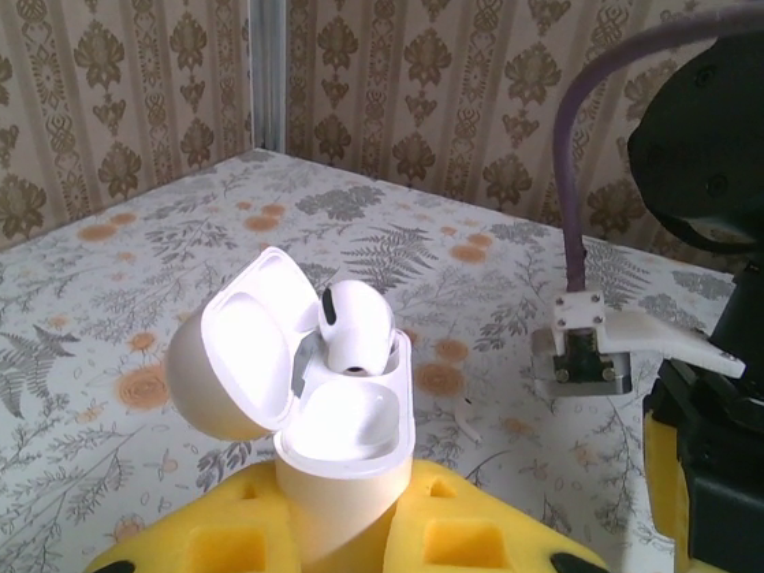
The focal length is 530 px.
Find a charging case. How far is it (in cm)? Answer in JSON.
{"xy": [249, 376], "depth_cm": 7.7}
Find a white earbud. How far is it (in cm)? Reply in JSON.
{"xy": [356, 317], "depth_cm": 10.3}
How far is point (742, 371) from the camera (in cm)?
21.0
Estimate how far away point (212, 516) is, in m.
0.07
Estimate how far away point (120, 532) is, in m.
0.30
